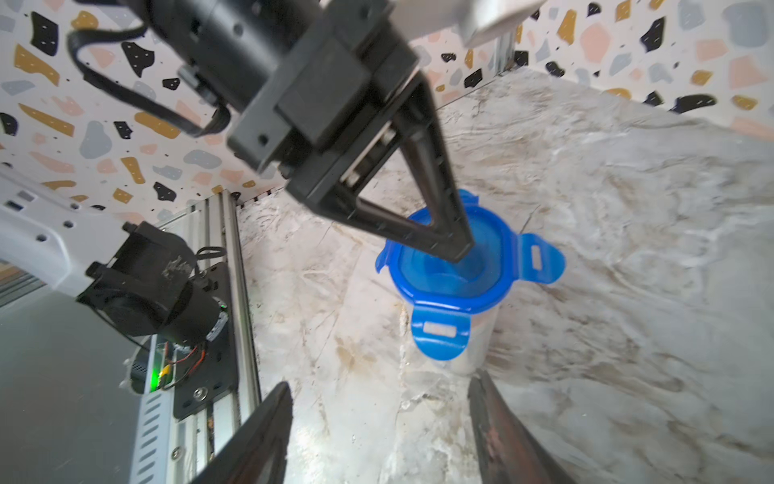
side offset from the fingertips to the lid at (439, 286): right by 3.5 centimeters
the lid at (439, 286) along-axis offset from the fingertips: 7.7 centimeters
